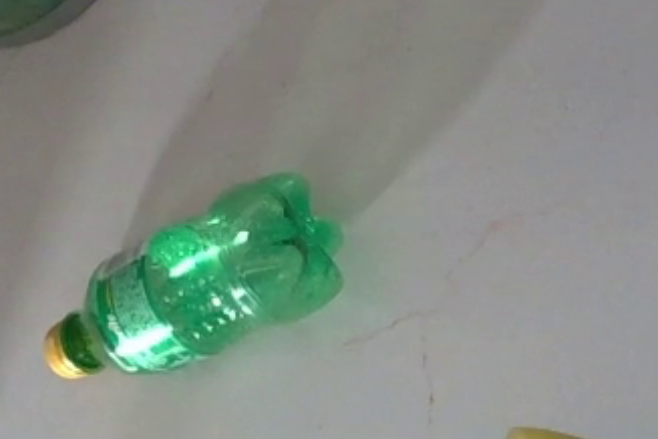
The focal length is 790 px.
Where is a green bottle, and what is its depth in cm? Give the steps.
Position in the image: (228, 272)
Edge pixels: (161, 231), (221, 350)
Apparent span = sqrt((221 - 161)**2 + (350 - 231)**2) = 133 px
Physical span ~ 5.6 cm
Distance = focal length * physical span / apparent span = 790 * 5.6 / 133 = 33.3 cm
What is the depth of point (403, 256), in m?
0.343
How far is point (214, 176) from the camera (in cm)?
40.4
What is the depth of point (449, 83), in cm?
35.0
